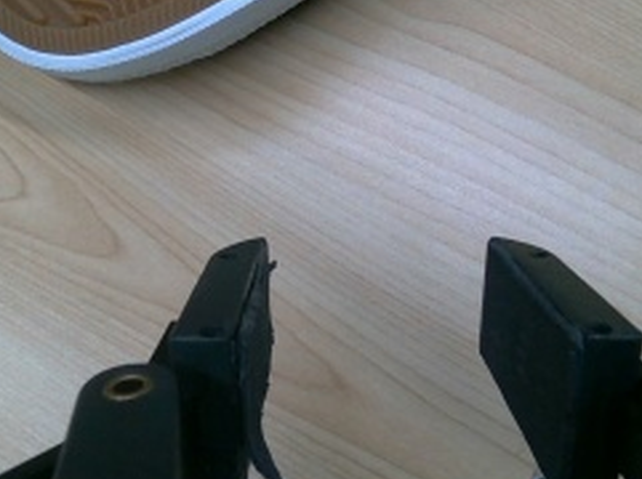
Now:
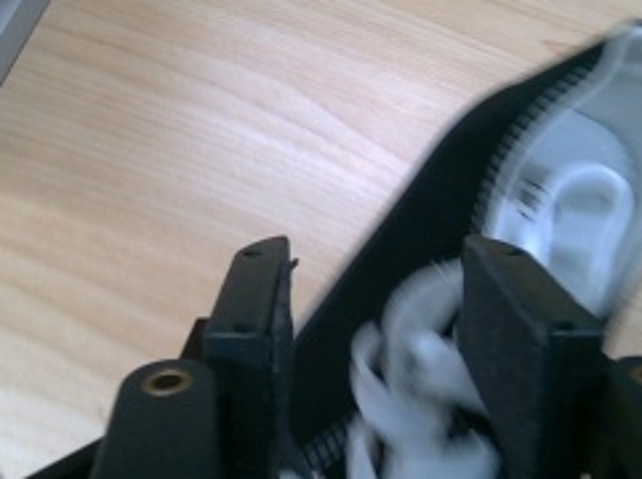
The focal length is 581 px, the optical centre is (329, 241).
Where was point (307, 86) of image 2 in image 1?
out of view
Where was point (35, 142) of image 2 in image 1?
out of view
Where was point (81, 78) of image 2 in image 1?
out of view
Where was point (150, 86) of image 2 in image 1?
out of view
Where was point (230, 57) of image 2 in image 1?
out of view
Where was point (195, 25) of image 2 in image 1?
out of view
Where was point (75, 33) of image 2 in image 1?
out of view
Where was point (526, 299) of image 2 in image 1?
on the gripper
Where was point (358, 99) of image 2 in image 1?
out of view
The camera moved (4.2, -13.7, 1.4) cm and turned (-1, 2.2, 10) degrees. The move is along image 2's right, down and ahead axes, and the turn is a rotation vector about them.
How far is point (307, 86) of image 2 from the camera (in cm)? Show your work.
In image 1: out of view, so can't triangulate
Depth ≈ 22.0 cm
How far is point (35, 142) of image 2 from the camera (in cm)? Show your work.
In image 1: out of view, so can't triangulate
Depth ≈ 21.3 cm
